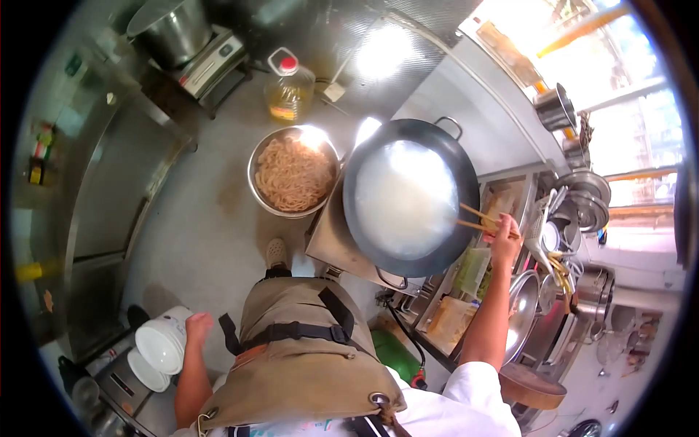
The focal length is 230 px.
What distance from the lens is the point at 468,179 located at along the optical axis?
60.9cm

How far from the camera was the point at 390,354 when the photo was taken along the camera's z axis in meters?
0.99

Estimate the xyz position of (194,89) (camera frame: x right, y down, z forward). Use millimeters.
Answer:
(-784, -621, 792)

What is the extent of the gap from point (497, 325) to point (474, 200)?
387 millimetres

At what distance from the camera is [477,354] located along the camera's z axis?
12.57 inches

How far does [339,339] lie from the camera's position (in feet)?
1.04

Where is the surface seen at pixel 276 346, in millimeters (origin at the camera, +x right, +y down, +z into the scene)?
(-105, 188, 264)

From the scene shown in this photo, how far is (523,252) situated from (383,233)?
0.64 m

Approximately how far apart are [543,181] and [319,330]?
107.3 cm

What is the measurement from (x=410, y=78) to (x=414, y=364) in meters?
1.34

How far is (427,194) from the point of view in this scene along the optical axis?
65.3 cm

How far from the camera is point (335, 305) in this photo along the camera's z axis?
388 mm

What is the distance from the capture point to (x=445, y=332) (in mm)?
850

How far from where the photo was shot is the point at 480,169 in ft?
3.33

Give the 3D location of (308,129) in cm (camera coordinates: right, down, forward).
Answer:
(-17.2, -33.8, 85.7)

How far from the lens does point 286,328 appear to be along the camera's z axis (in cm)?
32.1
